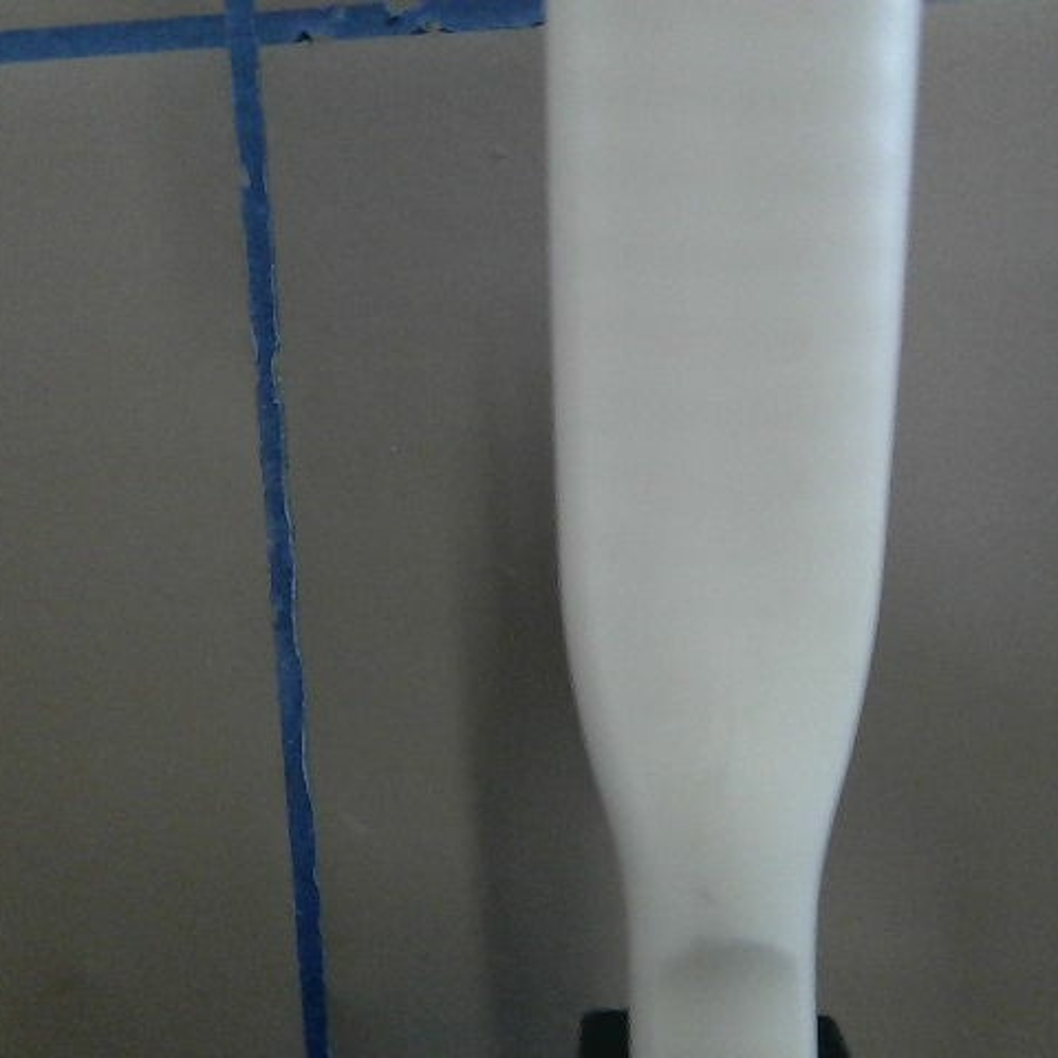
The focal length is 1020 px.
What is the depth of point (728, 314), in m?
0.12
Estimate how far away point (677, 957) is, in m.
0.13
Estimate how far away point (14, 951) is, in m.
0.38
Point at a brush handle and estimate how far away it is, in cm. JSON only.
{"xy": [735, 133], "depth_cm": 11.3}
